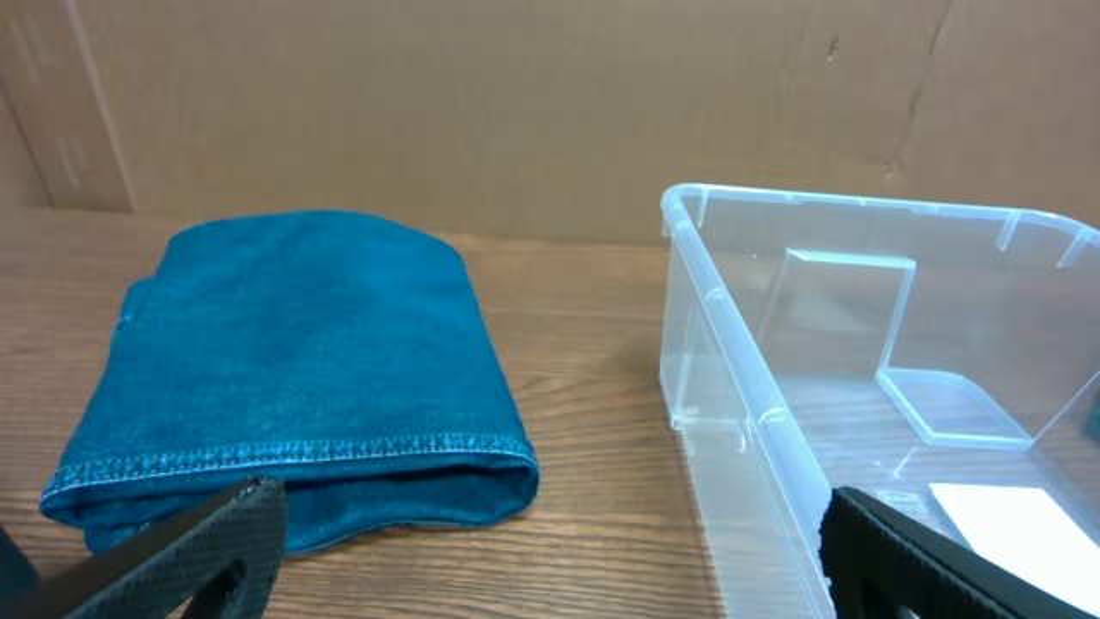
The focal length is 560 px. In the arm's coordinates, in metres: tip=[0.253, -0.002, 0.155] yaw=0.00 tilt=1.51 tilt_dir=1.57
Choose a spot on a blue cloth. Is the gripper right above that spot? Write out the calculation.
Blue cloth: at (303, 372)
Going straight down, the gripper lands: below the picture
Offset right in the picture ≈ -0.125 m
Offset up in the picture ≈ 0.177 m
Picture right, in the arm's axes = (cos(yaw), sin(yaw)) = (cos(0.00), sin(0.00)) = (1.000, 0.000)
Picture up, in the arm's axes = (-sin(yaw), cos(yaw)) = (0.000, 1.000)
Move = offset right × picture right + offset up × picture up = -0.125 × (1.000, 0.000) + 0.177 × (0.000, 1.000) = (-0.125, 0.177) m
Target = tip + move = (0.253, -0.002) + (-0.125, 0.177) = (0.128, 0.175) m
Length of the move = √((-0.125)² + 0.177²) = 0.217 m
Lined up (within 0.02 m)? 0.217 ≥ 0.02, so no
